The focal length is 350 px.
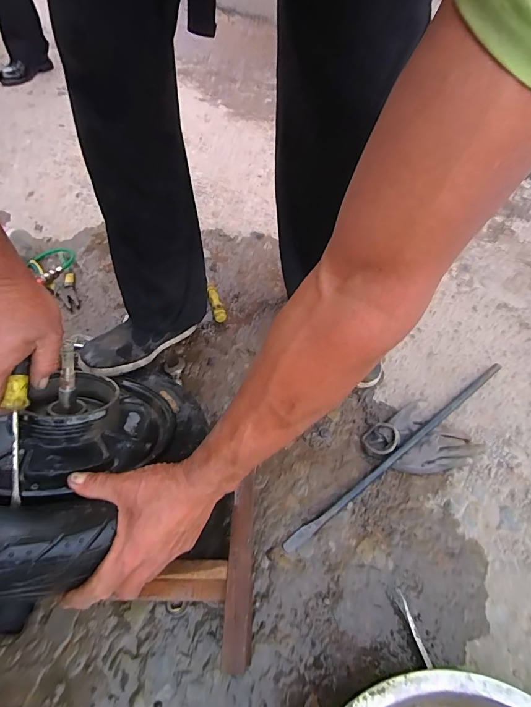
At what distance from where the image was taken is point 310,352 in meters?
0.248

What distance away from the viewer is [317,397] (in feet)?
0.847

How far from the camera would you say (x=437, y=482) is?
59.3 centimetres

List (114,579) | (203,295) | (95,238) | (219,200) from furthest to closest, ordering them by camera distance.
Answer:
(219,200) > (95,238) > (203,295) > (114,579)

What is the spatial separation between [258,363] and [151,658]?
0.423 m

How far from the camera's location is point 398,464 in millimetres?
586

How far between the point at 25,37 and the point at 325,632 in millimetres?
2290

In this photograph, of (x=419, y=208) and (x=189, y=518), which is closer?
(x=419, y=208)

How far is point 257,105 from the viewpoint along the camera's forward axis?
153.1cm

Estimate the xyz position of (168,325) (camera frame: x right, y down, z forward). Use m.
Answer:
(-0.173, -0.049, 0.614)

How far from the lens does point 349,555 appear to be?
0.515 metres

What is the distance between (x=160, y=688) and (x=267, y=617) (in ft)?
0.483

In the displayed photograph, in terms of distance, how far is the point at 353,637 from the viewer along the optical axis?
46.3 cm

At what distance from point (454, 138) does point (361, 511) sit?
53.6 cm

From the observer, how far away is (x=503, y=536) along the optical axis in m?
0.556

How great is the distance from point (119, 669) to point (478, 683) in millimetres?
408

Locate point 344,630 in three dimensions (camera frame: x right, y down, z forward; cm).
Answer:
(10.6, 37.3, 46.5)

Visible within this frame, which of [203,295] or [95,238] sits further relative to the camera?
[95,238]

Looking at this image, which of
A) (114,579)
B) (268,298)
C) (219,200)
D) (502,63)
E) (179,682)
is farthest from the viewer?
(219,200)

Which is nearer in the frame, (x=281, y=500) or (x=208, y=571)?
(x=208, y=571)

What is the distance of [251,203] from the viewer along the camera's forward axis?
1.050m

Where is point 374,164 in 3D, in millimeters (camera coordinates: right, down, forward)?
(59, -102, 187)

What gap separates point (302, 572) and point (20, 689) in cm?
36.5
